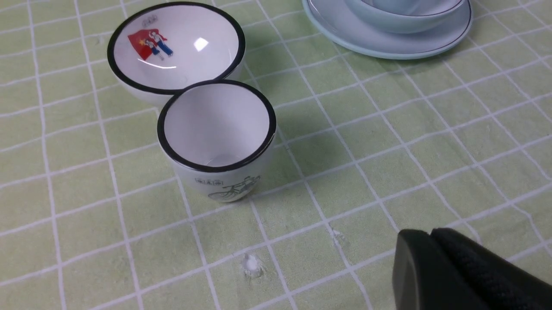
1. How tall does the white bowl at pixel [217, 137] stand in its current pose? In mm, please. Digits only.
76
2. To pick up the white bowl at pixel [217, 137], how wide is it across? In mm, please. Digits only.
78
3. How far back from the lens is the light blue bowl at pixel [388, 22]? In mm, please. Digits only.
368
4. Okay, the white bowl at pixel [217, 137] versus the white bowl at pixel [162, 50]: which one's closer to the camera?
white bowl at pixel [217, 137]
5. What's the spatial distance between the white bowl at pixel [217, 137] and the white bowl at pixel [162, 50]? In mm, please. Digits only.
130
